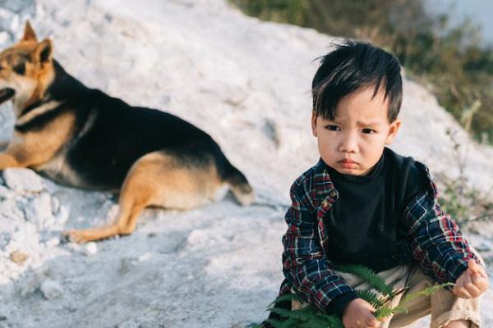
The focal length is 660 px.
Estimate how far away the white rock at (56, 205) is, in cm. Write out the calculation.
Edge pixels: (52, 196), (55, 214)
Actual size ~ 13.7 cm
Size in pixels = sqrt((55 - 52)**2 + (214 - 196)**2) = 18 px
Distance = focal length * actual size / size in pixels = 660 * 13.7 / 18 = 502.3 cm
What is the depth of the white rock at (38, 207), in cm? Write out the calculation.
Edge pixels: (41, 193), (41, 226)
Actual size ~ 23.7 cm
Size in pixels = 226 - 193 = 33 px
Distance = focal length * actual size / size in pixels = 660 * 23.7 / 33 = 474.0 cm
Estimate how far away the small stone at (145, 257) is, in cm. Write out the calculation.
Edge pixels: (138, 260), (152, 254)
Actual size ~ 9.6 cm
Size in pixels = sqrt((152 - 138)**2 + (260 - 254)**2) = 15 px
Distance = focal length * actual size / size in pixels = 660 * 9.6 / 15 = 422.4 cm
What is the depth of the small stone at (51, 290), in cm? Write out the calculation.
Edge pixels: (39, 289), (63, 289)
Actual size ~ 14.1 cm
Size in pixels = 63 - 39 = 24 px
Distance = focal length * actual size / size in pixels = 660 * 14.1 / 24 = 387.8 cm
